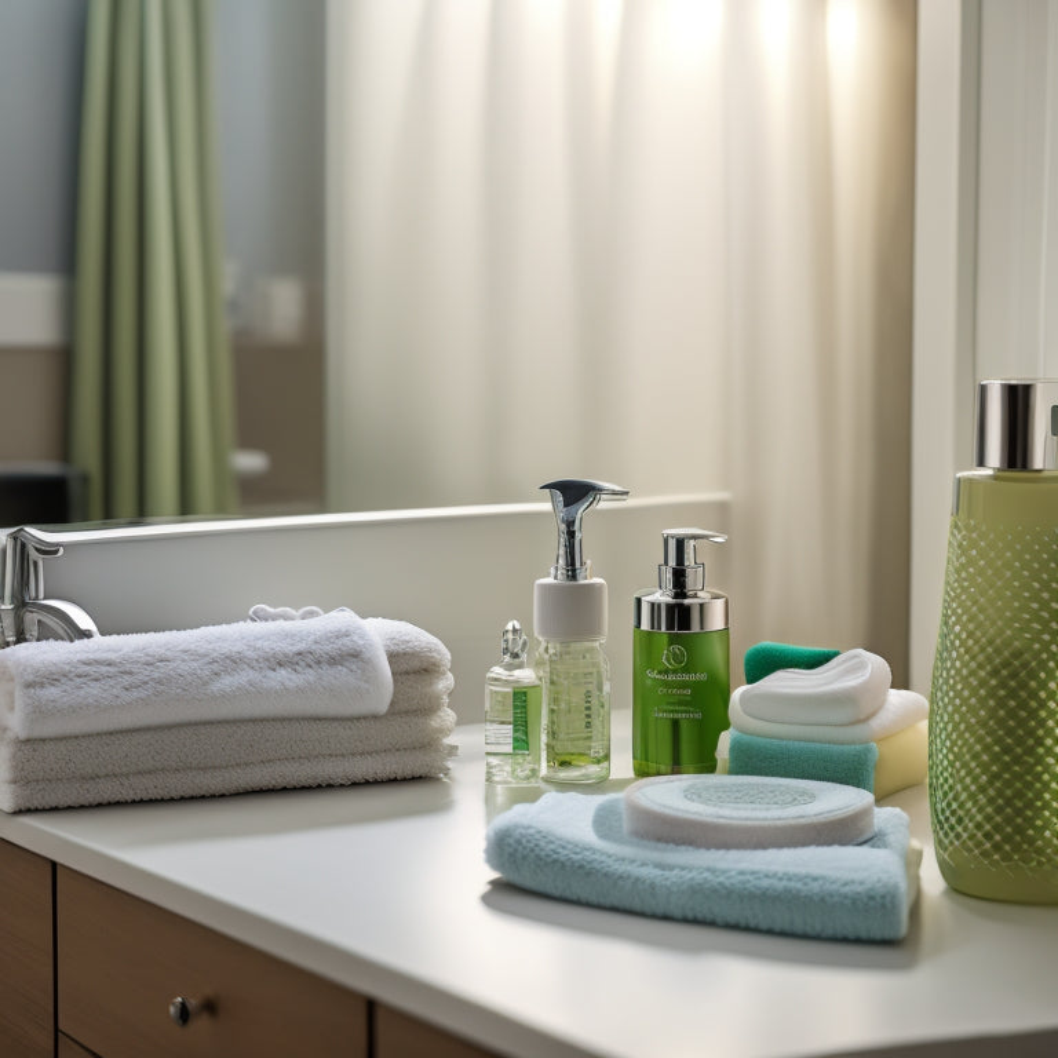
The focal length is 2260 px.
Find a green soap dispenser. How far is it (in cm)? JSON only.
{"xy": [679, 664], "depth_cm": 141.3}
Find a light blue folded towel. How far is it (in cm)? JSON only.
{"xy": [708, 876], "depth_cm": 116.5}
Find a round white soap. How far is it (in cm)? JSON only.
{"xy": [745, 812], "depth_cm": 122.1}
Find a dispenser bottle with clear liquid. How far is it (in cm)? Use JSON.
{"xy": [575, 644], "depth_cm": 144.0}
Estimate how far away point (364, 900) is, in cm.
120.2
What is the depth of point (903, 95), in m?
1.838
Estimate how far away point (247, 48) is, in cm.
153.4
